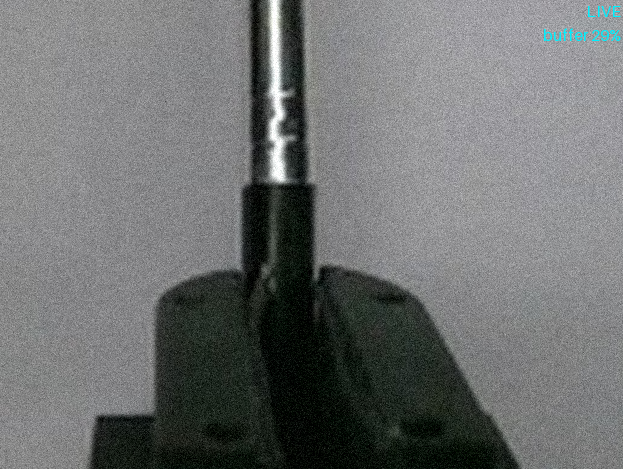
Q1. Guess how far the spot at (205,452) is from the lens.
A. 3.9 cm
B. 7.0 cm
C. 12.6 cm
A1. B.

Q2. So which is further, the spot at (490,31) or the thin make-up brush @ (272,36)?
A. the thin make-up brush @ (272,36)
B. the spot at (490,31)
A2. B.

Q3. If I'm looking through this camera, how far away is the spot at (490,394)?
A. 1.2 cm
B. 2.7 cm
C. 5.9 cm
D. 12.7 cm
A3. D.

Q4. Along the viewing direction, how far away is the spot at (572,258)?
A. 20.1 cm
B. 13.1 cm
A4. B.

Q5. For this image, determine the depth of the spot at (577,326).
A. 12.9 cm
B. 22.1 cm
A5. A.

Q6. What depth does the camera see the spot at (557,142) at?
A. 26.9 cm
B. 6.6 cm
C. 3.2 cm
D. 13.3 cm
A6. D.

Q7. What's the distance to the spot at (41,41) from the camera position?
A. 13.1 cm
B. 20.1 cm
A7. A.

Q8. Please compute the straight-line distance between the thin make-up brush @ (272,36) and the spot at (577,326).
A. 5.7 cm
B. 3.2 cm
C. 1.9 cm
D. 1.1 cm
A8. A.

